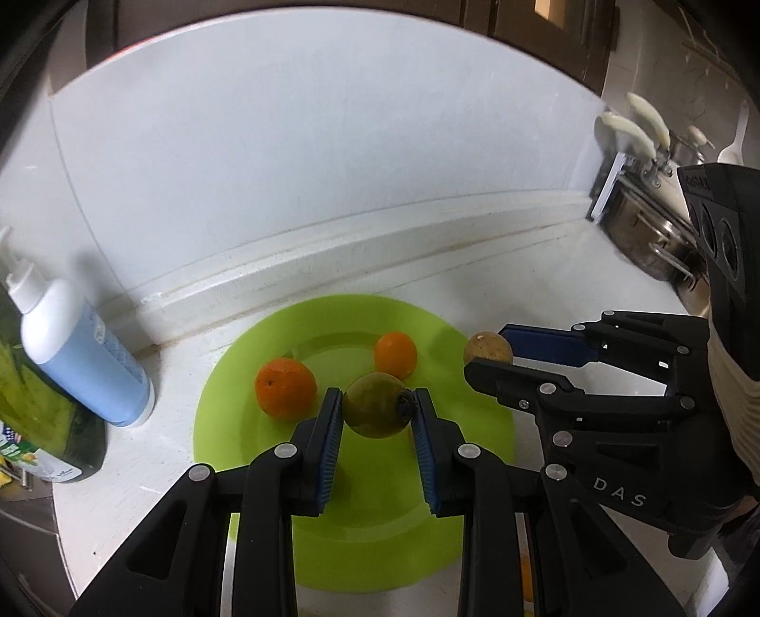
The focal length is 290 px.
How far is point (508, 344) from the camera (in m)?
0.145
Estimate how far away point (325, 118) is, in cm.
17.3
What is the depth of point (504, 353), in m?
0.141
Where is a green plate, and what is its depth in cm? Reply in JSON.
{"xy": [375, 538], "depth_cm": 13.9}
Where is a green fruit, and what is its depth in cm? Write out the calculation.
Pixel: (378, 406)
Endpoints: (353, 382), (401, 430)
Apparent size = √((401 − 353)² + (430 − 382)²) = 68 px
Physical size ≈ 2.6 cm
Depth = focal length × physical size / apparent size = 290 × 2.6 / 68 = 11.1 cm
